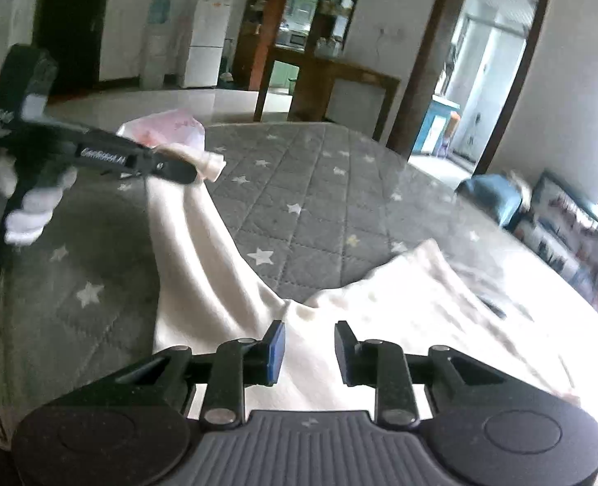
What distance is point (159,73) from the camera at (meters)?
3.293 meters
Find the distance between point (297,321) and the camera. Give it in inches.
8.4 inches
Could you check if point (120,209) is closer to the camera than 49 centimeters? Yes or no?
Yes
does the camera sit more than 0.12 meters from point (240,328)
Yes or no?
Yes
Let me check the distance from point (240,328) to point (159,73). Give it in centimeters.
429.5 centimeters
